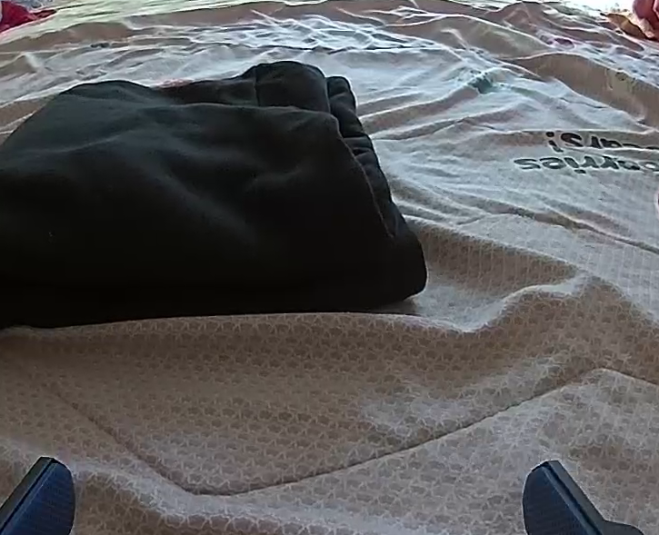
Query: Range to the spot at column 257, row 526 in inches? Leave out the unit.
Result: 4.8
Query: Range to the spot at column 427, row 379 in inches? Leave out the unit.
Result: 6.9
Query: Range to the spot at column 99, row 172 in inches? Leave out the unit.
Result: 7.6
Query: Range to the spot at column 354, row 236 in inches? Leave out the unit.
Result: 7.6
